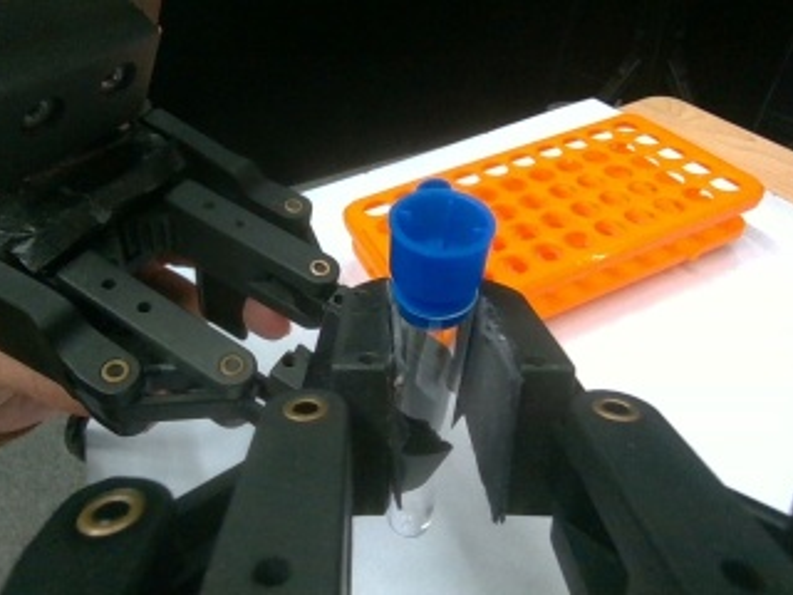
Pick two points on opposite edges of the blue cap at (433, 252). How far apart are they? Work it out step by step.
Real span ≈ 1.3 cm
Opposite edges: (390, 252), (486, 252)
Span in the image = 486 - 390 = 96 px
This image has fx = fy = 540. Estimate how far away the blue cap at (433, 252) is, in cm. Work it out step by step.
Depth = focal length * real span / span in the image = 540 * 1.3 / 96 = 7.3 cm
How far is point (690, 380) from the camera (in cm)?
29.2
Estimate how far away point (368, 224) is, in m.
0.342
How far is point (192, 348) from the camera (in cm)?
12.9
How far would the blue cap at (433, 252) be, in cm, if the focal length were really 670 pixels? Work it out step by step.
Depth = focal length * real span / span in the image = 670 * 1.3 / 96 = 9.1 cm
